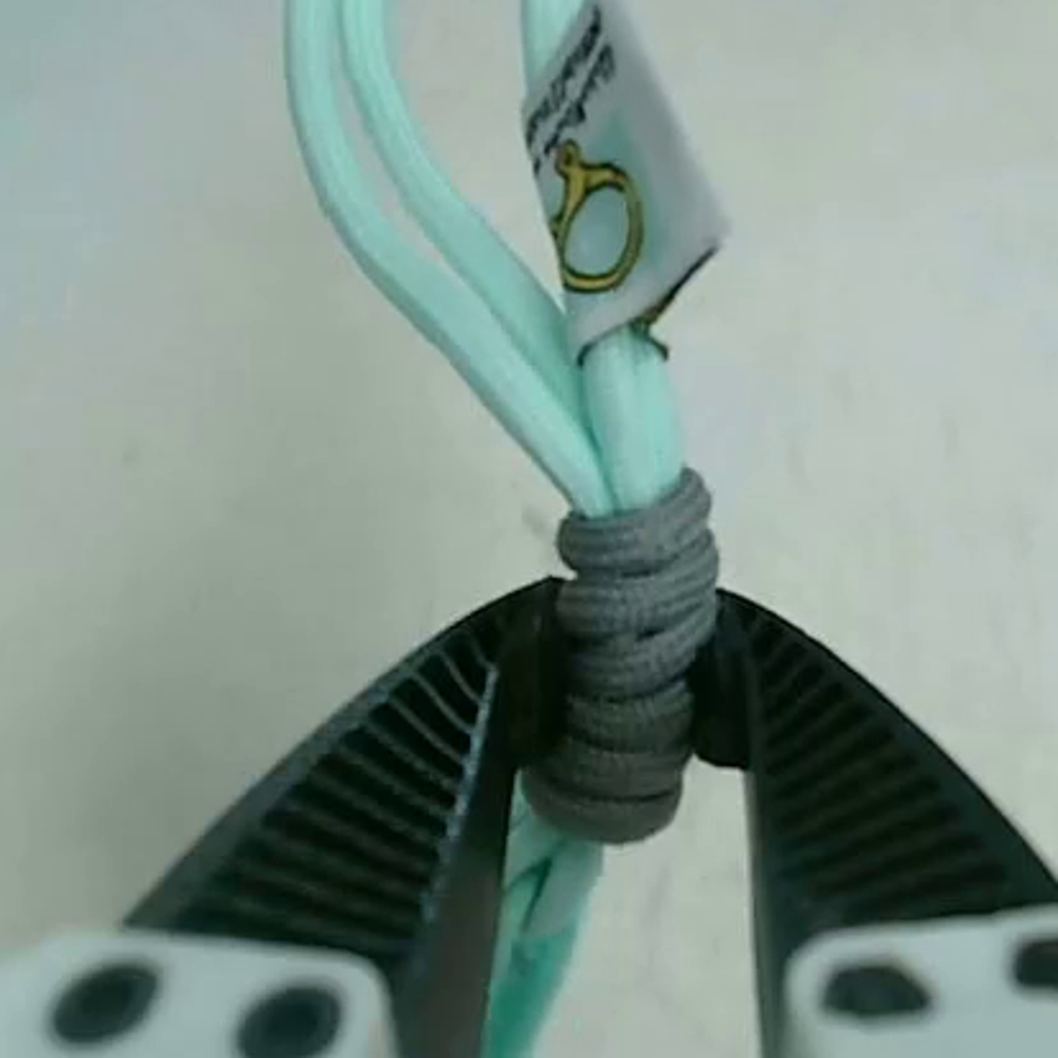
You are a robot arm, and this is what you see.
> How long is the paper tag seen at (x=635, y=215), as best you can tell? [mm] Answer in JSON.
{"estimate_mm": 32}
